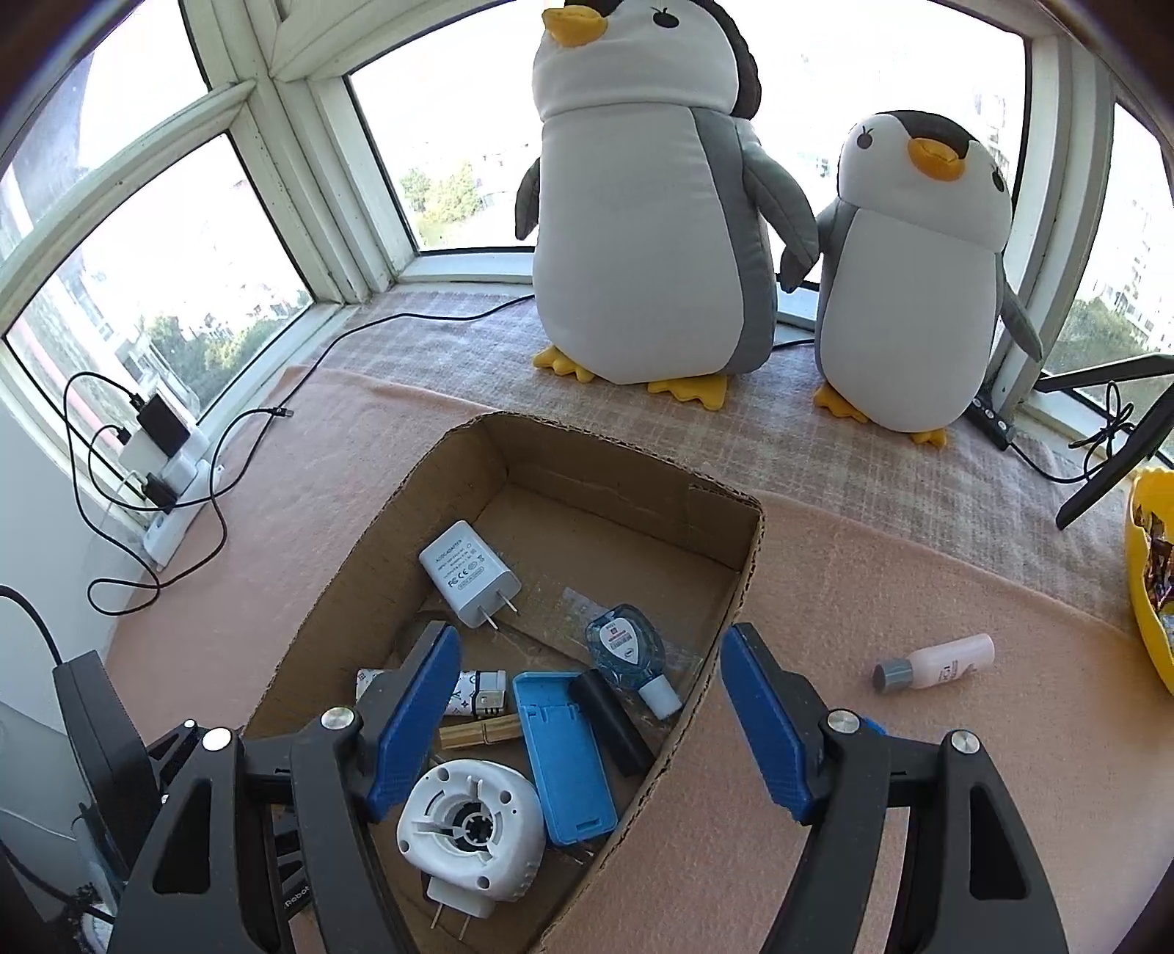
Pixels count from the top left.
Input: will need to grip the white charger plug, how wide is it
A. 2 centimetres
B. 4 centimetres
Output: B. 4 centimetres
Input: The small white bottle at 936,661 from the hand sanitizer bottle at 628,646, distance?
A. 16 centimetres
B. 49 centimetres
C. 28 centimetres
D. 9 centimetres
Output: A. 16 centimetres
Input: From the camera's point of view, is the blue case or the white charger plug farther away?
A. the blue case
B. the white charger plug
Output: B. the white charger plug
